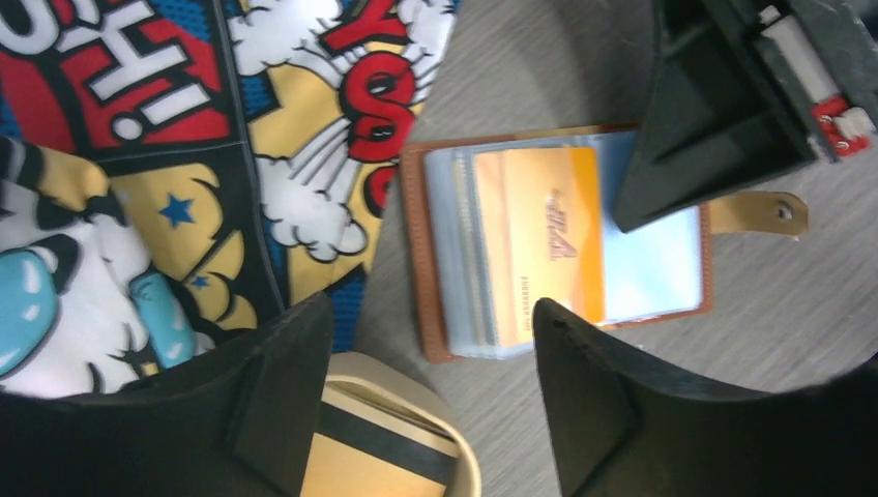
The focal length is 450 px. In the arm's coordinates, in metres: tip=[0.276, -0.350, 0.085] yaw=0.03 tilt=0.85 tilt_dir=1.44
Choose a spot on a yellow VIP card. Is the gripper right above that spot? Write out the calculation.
Yellow VIP card: pixel (537, 181)
Where the gripper would land: (408, 284)
Offset right in the image ≈ 0.054 m
Offset up in the image ≈ 0.047 m
Image right, in the arm's axes = (cos(yaw), sin(yaw)) = (cos(0.03), sin(0.03)) = (1.000, 0.030)
Image up, in the arm's axes = (-sin(yaw), cos(yaw)) = (-0.030, 1.000)
Move = offset right × image right + offset up × image up = 0.054 × (1.000, 0.030) + 0.047 × (-0.030, 1.000) = (0.053, 0.049) m
Target = tip + move = (0.276, -0.350) + (0.053, 0.049) = (0.329, -0.301) m
Distance to move = √(0.053² + 0.049²) = 0.072 m
Lined up (within 0.02 m)? 0.072 ≥ 0.02, so no
